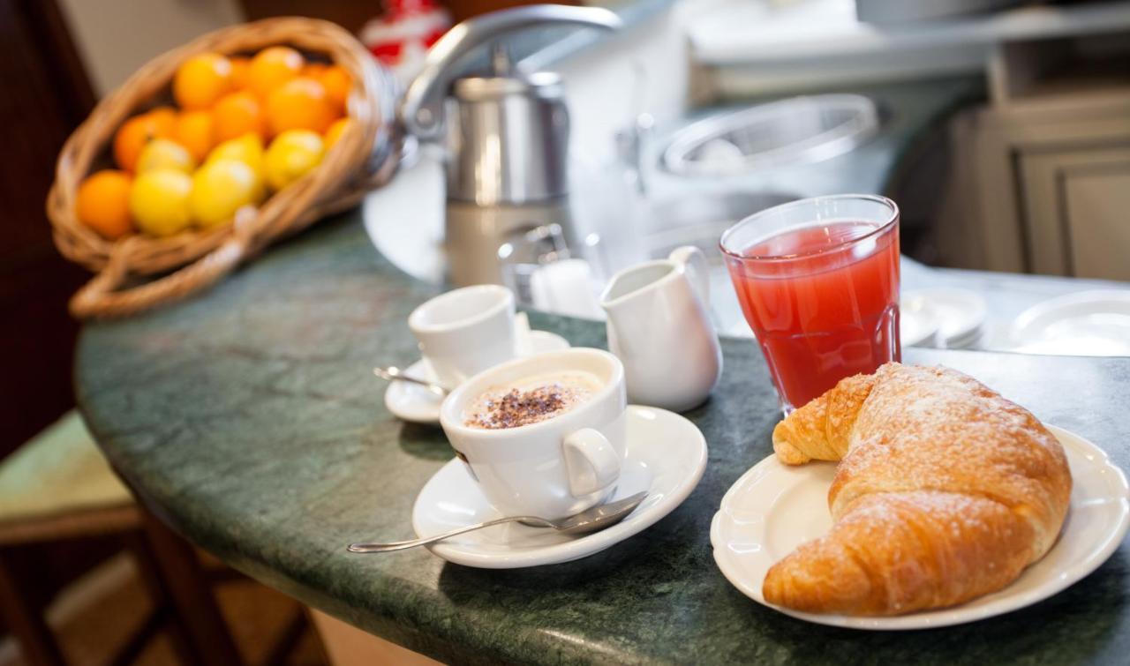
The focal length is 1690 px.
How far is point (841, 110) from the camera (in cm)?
195.6
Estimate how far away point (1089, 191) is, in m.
1.81
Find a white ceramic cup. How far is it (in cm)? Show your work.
Position in the image: (548, 445)
Edge pixels: (464, 460), (622, 415)
Apparent span = sqrt((622 - 464)^2 + (460 - 415)^2) = 164 px
True span ≈ 7.7 cm
Distance from the camera = focal length * true span / apparent span = 1690 * 7.7 / 164 = 79.3 cm
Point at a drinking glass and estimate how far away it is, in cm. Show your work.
Position in the image: (819, 289)
Edge pixels: (817, 395), (819, 197)
Apparent span = sqrt((819 - 817)^2 + (395 - 197)^2) = 198 px
True span ≈ 10.1 cm
Distance from the camera = focal length * true span / apparent span = 1690 * 10.1 / 198 = 86.2 cm
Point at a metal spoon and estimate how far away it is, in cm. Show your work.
Position in the image: (563, 524)
Edge pixels: (346, 549), (646, 495)
Apparent span = sqrt((646 - 346)^2 + (549 - 495)^2) = 305 px
True span ≈ 14.3 cm
Distance from the camera = focal length * true span / apparent span = 1690 * 14.3 / 305 = 79.2 cm
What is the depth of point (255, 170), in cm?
154.7
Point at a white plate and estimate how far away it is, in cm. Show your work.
Position in the image: (523, 545)
Edge pixels: (417, 534), (704, 457)
Apparent span = sqrt((704 - 417)^2 + (534 - 457)^2) = 297 px
True span ≈ 14.5 cm
Distance from the camera = focal length * true span / apparent span = 1690 * 14.5 / 297 = 82.5 cm
